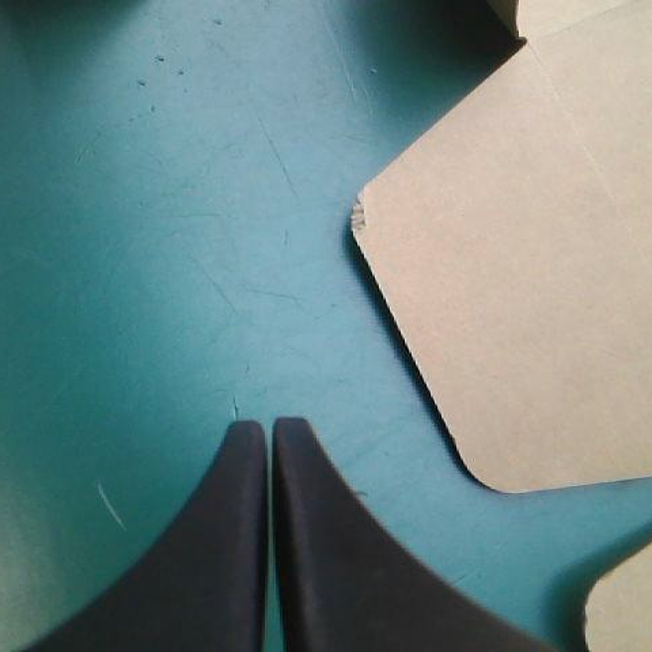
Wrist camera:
In this image, the depth of the box at 542,311 is roughly 26.5 cm.
Compared with the fingertips, the box at 542,311 sits off to the side by 10.9 cm right.
